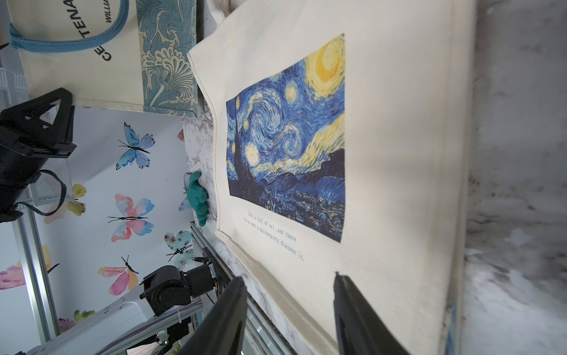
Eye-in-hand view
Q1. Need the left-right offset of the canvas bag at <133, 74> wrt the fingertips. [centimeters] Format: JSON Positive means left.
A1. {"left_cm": 26.8}

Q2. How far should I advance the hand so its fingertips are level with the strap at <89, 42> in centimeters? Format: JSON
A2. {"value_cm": 28.5}

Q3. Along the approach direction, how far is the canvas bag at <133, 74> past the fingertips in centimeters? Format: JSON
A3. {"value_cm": 31.7}

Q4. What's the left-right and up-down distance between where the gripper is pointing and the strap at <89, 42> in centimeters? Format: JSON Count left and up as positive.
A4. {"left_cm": 29.8, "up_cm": 12.3}

